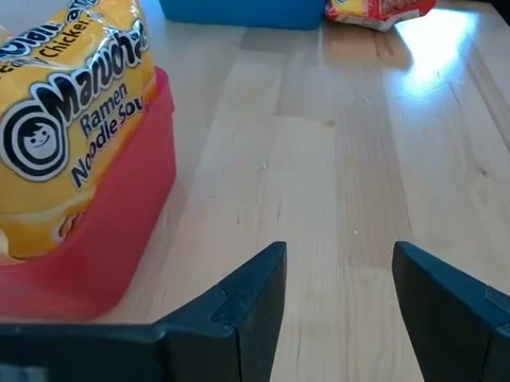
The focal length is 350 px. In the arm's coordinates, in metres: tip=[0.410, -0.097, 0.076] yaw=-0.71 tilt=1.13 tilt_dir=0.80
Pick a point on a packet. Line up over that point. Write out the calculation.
Packet: pixel (60, 89)
Going straight down, the gripper lands at: (309, 348)
Error right in the image ≈ -0.096 m
Error up in the image ≈ 0.041 m
Image right, in the arm's axes = (cos(yaw), sin(yaw)) = (cos(-0.71), sin(-0.71)) = (0.758, -0.652)
Image up, in the arm's axes = (-sin(yaw), cos(yaw)) = (0.652, 0.758)
Move = error right × image right + error up × image up = -0.096 × (0.758, -0.652) + 0.041 × (0.652, 0.758) = (-0.046, 0.094) m
Goal = tip + move = (0.410, -0.097) + (-0.046, 0.094) = (0.364, -0.003) m
Distance to move = √((-0.046)² + 0.094²) = 0.105 m
Lined up before moving (within 0.02 m)? 0.105 ≥ 0.02, so no
